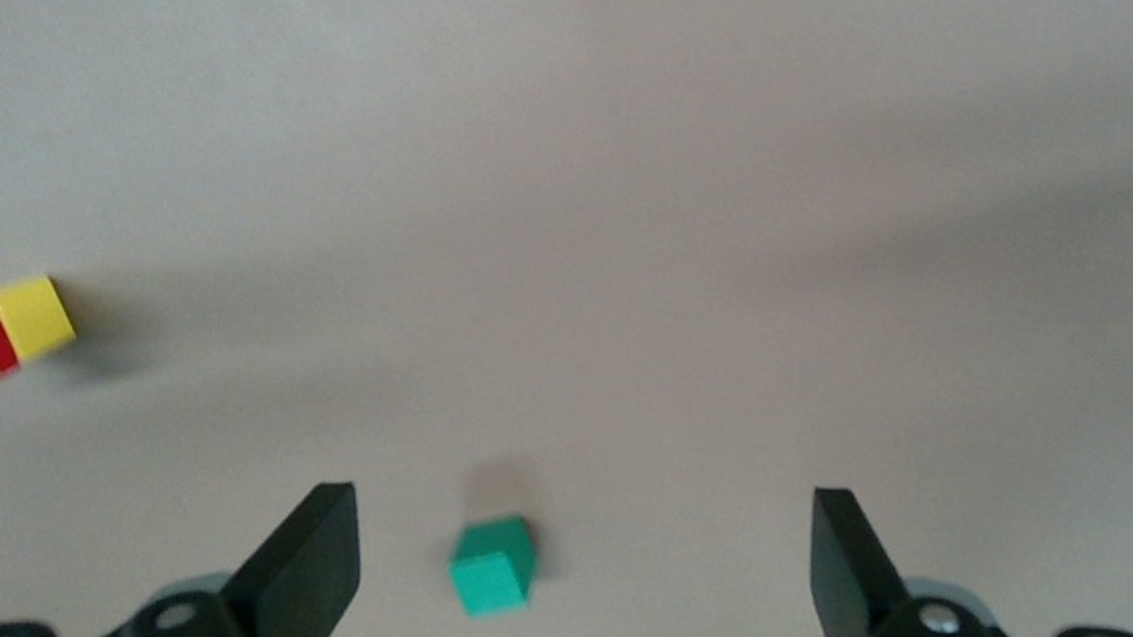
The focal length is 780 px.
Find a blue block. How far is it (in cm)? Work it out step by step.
Position in the image: (494, 562)
Edges: (483, 525), (504, 610)
Apparent size = √((504 − 483)² + (610 − 525)²) = 88 px
Actual size ≈ 6.5 cm
Depth = focal length × actual size / apparent size = 780 × 6.5 / 88 = 57.6 cm
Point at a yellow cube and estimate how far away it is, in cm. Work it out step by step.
Position in the image: (36, 324)
Edges: (18, 285), (47, 350)
Apparent size = √((47 − 18)² + (350 − 285)²) = 71 px
Actual size ≈ 5.2 cm
Depth = focal length × actual size / apparent size = 780 × 5.2 / 71 = 57.1 cm
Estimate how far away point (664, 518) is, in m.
0.611
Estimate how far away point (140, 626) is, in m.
0.104
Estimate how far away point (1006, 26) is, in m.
0.509
